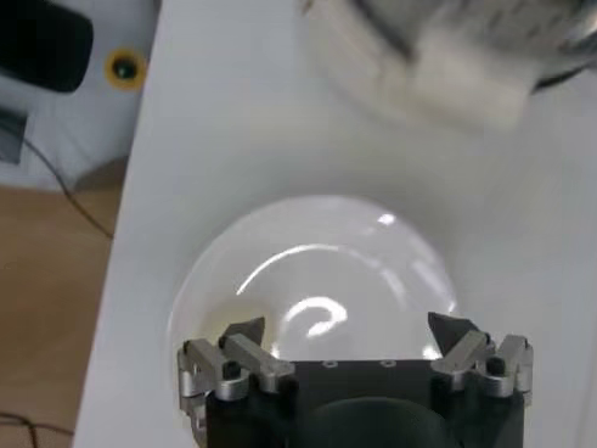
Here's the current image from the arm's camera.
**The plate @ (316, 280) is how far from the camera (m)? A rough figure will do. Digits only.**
0.43

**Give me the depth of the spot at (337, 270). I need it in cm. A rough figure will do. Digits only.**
43

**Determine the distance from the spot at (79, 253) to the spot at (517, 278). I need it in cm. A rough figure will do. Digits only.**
109

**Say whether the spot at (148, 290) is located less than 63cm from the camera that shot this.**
Yes.

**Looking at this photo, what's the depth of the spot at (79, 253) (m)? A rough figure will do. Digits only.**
1.14

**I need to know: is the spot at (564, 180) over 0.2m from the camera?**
Yes.

